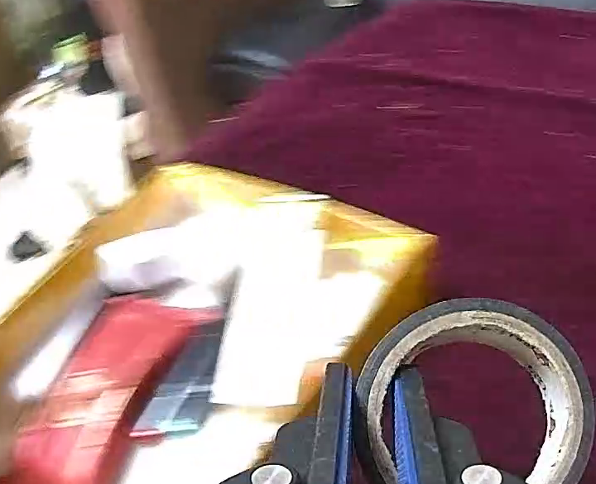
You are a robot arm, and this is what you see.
(1) How far from the camera would you say the point at 48,215 is?
Solution: about 178.8 centimetres
(2) Depth-wise, which is further back, the point at 527,69 or the point at 572,310?
Solution: the point at 527,69
(3) which is deeper the point at 359,222 or the point at 497,329
Solution: the point at 359,222
(4) how far away is the point at 120,124 from the camera in this shot
Solution: about 160.3 centimetres
